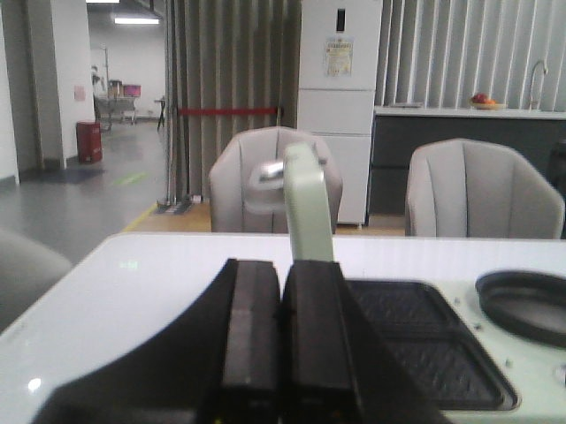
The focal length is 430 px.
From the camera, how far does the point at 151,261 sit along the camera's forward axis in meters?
0.78

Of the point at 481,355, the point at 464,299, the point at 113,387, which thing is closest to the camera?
the point at 113,387

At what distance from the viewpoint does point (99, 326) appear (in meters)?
0.57

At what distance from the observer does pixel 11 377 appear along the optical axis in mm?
469

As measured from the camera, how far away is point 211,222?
1579mm

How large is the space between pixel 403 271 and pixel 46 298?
22.83 inches

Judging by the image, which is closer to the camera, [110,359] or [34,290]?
[110,359]

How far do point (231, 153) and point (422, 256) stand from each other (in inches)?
36.00

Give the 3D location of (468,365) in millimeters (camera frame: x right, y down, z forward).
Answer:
(180, 169, 426)

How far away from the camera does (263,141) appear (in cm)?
164.6

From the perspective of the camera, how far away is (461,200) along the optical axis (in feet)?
4.57

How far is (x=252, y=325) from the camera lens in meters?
0.09

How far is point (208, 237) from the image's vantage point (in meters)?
0.92

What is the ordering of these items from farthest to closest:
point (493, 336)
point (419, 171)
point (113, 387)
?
1. point (419, 171)
2. point (493, 336)
3. point (113, 387)

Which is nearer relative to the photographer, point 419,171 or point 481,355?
point 481,355

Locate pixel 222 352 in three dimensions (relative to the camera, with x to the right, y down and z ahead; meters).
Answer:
(-0.011, 0.028, 0.077)

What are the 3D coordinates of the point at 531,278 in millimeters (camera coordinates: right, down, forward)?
(331, 115, 584)

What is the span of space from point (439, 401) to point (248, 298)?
1.126 ft

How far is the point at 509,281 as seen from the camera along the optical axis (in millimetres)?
585

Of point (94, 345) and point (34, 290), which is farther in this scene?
point (34, 290)

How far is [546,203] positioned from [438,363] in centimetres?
108.2

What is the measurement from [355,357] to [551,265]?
2.991 ft

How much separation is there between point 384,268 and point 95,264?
513 millimetres
